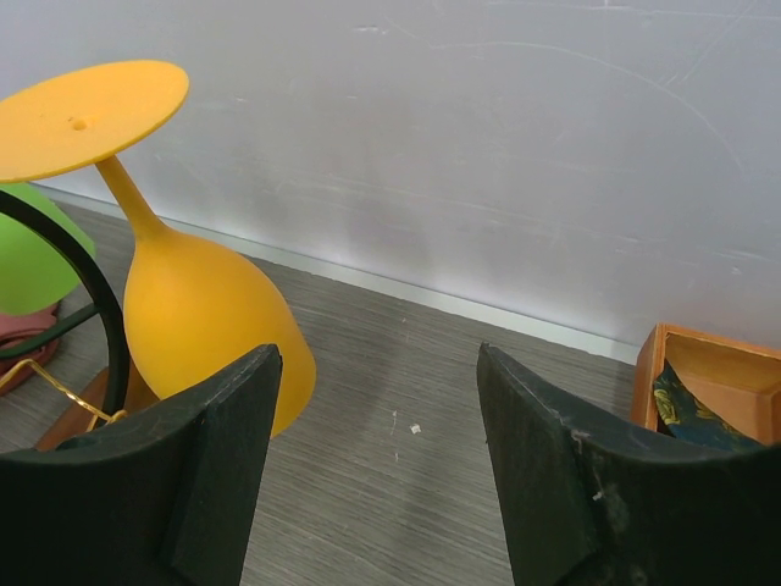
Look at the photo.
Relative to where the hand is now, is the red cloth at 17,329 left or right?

left

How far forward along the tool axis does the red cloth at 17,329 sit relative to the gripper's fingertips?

163 mm

